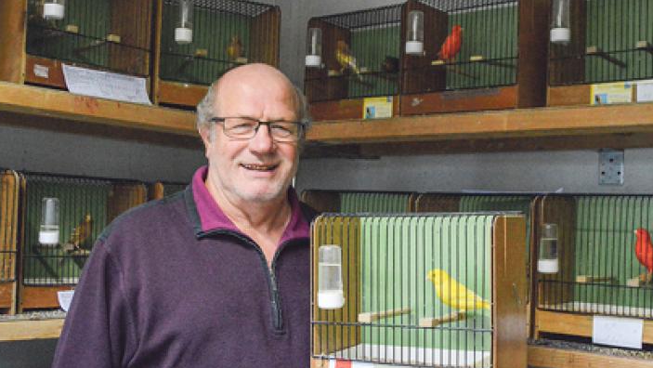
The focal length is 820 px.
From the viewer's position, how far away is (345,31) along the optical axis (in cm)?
239

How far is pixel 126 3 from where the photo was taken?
2.17 meters

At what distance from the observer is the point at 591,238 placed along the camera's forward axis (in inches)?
73.6

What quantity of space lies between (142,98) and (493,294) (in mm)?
1170

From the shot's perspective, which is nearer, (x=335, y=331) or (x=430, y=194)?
(x=335, y=331)

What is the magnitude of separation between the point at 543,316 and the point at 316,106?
89 cm

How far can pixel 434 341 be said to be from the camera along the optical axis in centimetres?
142

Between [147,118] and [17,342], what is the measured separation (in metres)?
0.76

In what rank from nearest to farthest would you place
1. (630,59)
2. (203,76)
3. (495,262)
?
(495,262), (630,59), (203,76)

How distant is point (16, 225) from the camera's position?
1.90 m

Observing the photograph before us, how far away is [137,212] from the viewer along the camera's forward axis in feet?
4.66

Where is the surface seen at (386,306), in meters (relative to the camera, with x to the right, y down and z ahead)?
(0.11, 0.22, 1.48)

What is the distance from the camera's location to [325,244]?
4.50 feet

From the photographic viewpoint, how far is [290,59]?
9.65 ft

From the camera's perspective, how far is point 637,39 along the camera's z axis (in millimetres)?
1861

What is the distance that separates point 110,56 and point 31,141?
0.38 m

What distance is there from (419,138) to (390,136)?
7cm

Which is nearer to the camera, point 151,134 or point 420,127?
point 420,127

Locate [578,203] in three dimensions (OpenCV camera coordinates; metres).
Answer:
(0.59, 0.05, 1.90)

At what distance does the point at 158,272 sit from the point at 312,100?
1.09 meters

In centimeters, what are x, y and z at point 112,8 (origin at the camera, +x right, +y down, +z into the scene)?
(-56, -46, 219)

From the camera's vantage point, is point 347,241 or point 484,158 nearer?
point 347,241

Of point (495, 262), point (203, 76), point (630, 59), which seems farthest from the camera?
point (203, 76)
